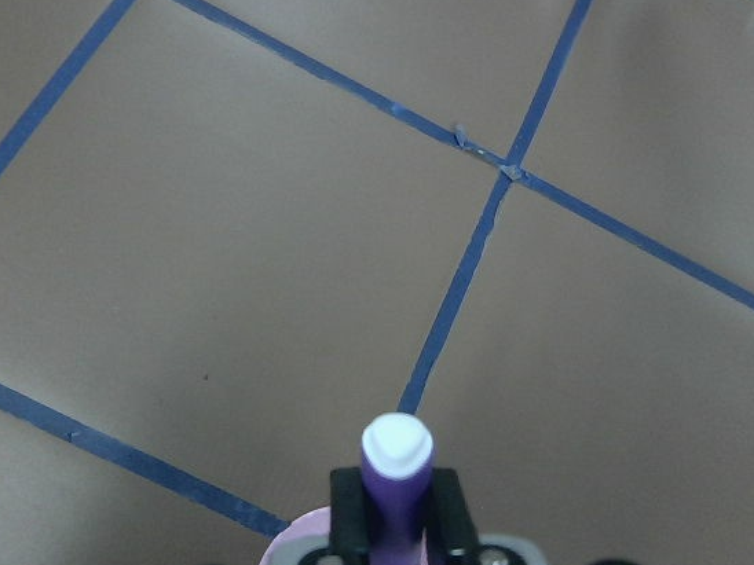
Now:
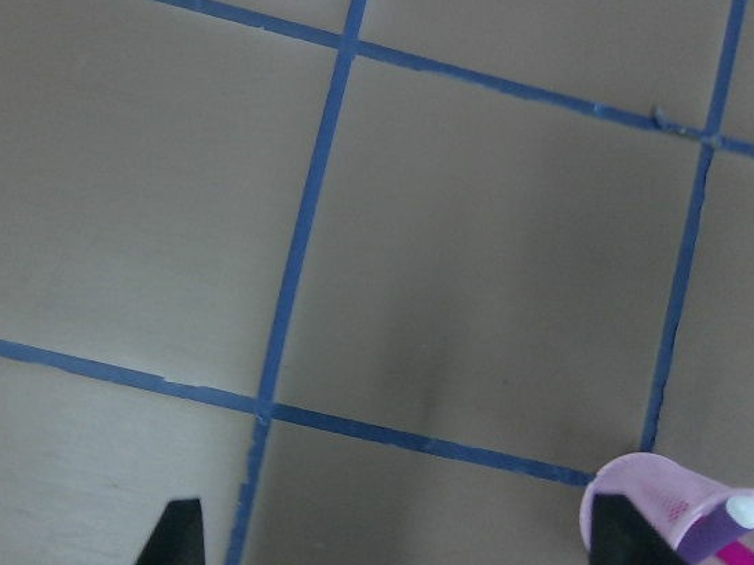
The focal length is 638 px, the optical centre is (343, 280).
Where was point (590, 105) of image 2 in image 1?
[389, 102]
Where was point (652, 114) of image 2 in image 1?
[453, 129]
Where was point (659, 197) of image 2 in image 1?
[443, 213]
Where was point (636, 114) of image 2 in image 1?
[436, 125]
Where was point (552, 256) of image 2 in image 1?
[304, 242]
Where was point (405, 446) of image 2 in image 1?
[44, 424]
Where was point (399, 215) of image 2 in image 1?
[135, 151]
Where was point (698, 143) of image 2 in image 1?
[496, 170]
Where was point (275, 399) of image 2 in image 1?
out of view
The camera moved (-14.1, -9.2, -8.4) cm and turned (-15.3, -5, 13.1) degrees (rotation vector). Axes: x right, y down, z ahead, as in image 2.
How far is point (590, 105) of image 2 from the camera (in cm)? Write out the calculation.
Same point in image 1: (389, 102)
Lens distortion: small
With the camera's turn undone = (389, 102) rotated by (15.3, 5, -13.1) degrees = (386, -116)
Shift in y = -116 − 105 = -221 px
Pixels from centre = -116 − 280 = -396 px
Depth = (focal length × move down − pixels from centre × move ahead) / shift = (638 × (-9.2) − (-396) × (-8.4)) / (-221) = (-5869.6 − 3326.4) / (-221) = -9196 / (-221) = 41.6 cm
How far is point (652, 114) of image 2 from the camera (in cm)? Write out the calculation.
Same point in image 1: (453, 129)
Lens distortion: small
With the camera's turn undone = (453, 129) rotated by (15.3, 5, -13.1) degrees = (464, -103)
Shift in y = -103 − 114 = -217 px
Pixels from centre = -103 − 280 = -383 px
Depth = (focal length × move down − pixels from centre × move ahead) / shift = (638 × (-9.2) − (-383) × (-8.4)) / (-217) = (-5869.6 − 3217.2) / (-217) = -9086.8 / (-217) = 41.9 cm
